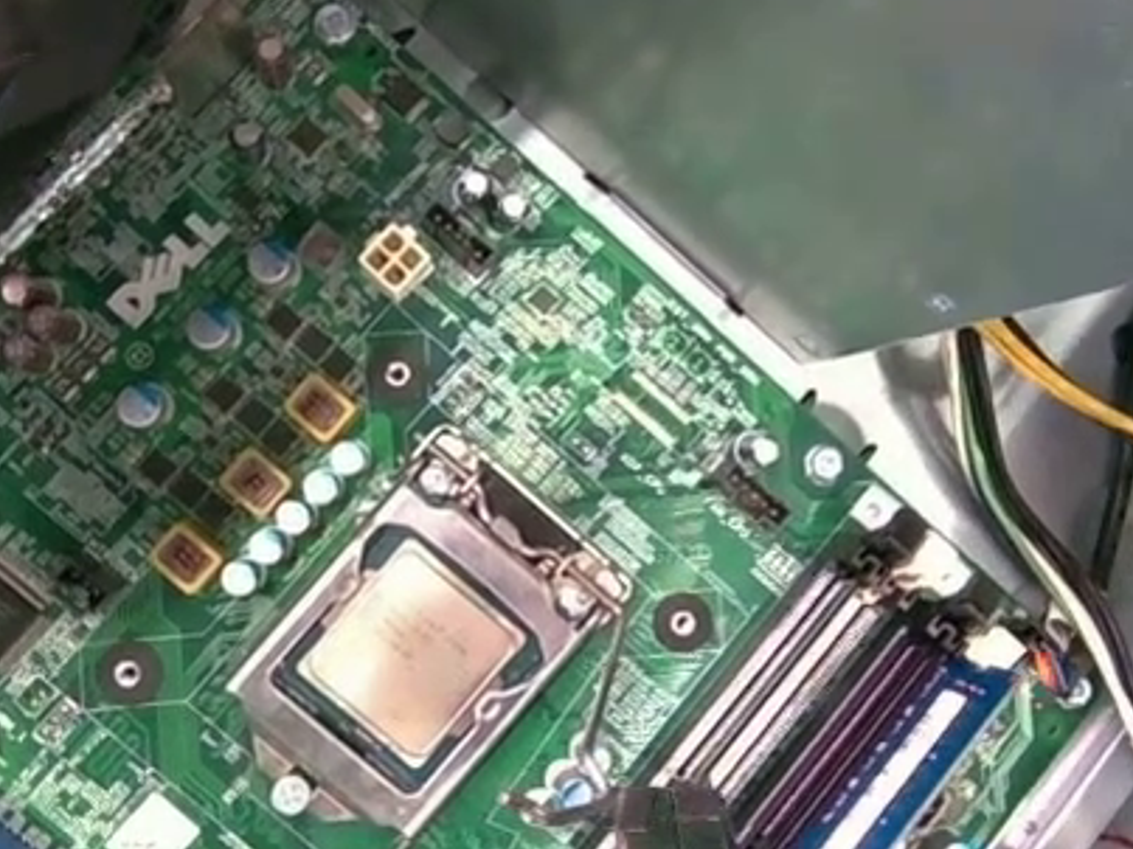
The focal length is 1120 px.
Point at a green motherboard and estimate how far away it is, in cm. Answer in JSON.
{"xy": [316, 347], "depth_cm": 21.7}
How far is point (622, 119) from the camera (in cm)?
19.6
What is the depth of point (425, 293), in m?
0.221
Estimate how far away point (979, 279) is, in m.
0.151
